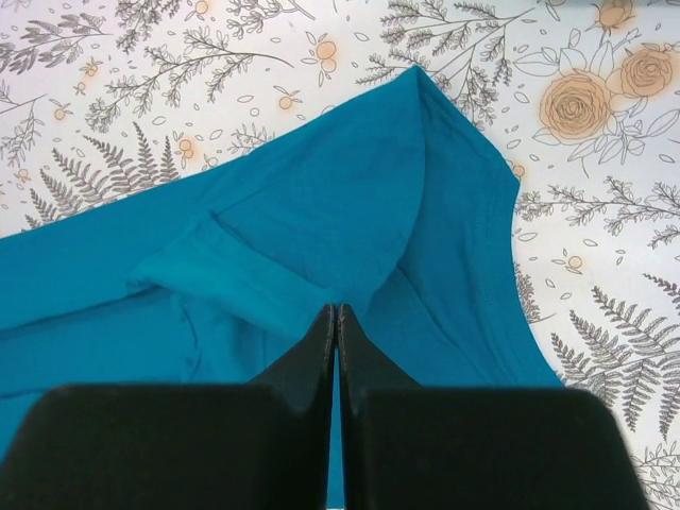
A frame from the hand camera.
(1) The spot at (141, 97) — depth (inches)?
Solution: That's 12 in.
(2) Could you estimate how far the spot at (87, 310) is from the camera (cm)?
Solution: 31 cm or so.
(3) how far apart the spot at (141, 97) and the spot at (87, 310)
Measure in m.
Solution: Roughly 0.16 m in a straight line.
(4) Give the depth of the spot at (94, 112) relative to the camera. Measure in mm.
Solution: Its depth is about 304 mm.
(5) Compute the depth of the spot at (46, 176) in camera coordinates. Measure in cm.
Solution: Estimated at 32 cm.
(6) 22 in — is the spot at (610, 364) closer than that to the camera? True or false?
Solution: true
